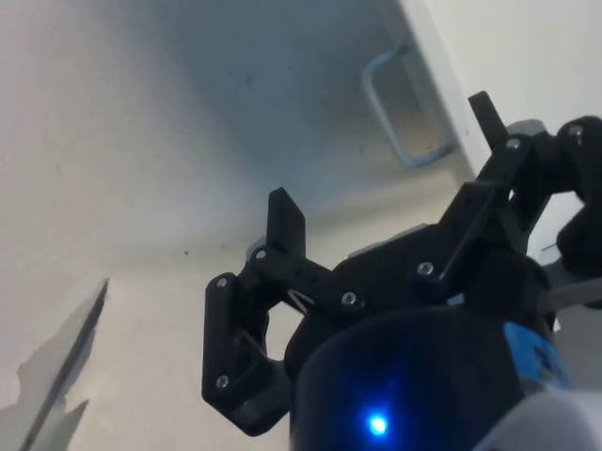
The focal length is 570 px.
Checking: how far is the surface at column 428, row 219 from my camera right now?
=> I'd estimate 61.3 cm.
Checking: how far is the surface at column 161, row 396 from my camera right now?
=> I'd estimate 55.5 cm.
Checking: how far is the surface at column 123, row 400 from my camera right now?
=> I'd estimate 54.1 cm.
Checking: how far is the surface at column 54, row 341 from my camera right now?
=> I'd estimate 49.9 cm.
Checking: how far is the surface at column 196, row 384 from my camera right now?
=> I'd estimate 56.7 cm.
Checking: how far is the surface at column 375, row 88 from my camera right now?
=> I'd estimate 54.6 cm.
